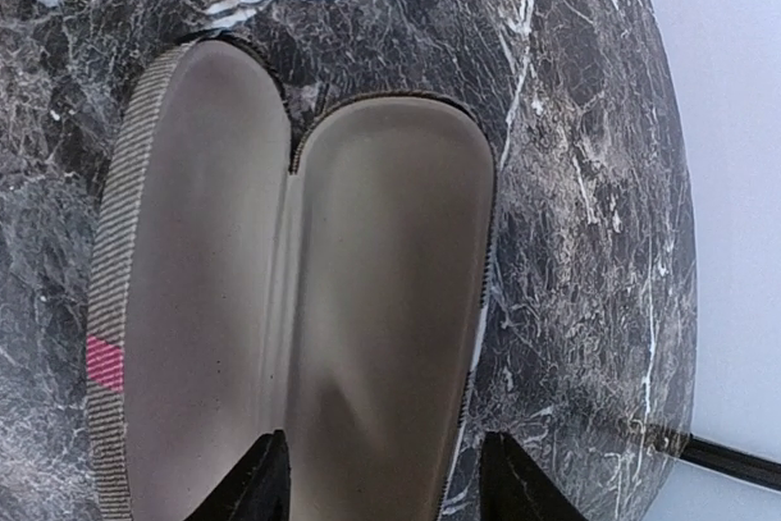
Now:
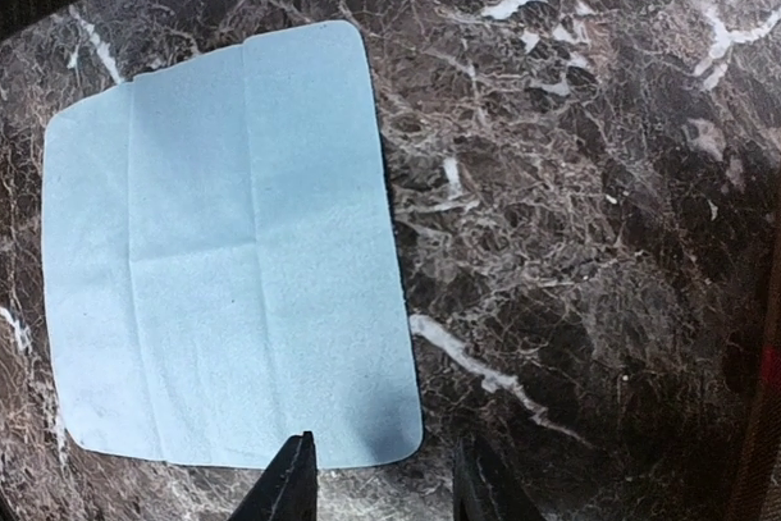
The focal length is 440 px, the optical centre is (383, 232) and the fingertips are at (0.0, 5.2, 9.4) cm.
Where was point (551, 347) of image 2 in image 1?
out of view
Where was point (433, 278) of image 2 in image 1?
out of view
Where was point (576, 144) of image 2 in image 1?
[40, 55]
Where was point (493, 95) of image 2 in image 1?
out of view
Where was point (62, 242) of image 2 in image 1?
out of view
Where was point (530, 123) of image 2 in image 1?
[7, 28]
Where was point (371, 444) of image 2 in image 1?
out of view
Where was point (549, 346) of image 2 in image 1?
out of view
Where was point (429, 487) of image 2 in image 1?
out of view
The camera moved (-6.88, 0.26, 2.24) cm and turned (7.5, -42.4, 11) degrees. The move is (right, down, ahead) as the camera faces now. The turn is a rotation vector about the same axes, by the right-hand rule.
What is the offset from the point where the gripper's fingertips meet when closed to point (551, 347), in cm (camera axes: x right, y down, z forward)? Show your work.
In image 1: out of view, so can't triangulate
Depth ≈ 11.0 cm
Right of the camera ≈ 4.5 cm
Down from the camera ≈ 3.1 cm
Offset = (right, down, depth) - fingertips = (4.5, 3.1, 11.0) - (0.0, 5.2, 9.4) = (4.5, -2.1, 1.6) cm
Between the fingers? no
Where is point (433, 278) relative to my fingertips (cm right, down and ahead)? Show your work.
In image 1: out of view, so can't triangulate
Depth ≈ 11.7 cm
Right of the camera = (x - centre x) * depth / focal length = (433 - 383) * 11.7 / 440 = 1.3 cm
Down from the camera = (y - centre y) * depth / focal length = (278 - 232) * 11.7 / 440 = 1.2 cm
Offset = (right, down, depth) - fingertips = (1.3, 1.2, 11.7) - (0.0, 5.2, 9.4) = (1.3, -4.0, 2.3) cm
Between the fingers? no
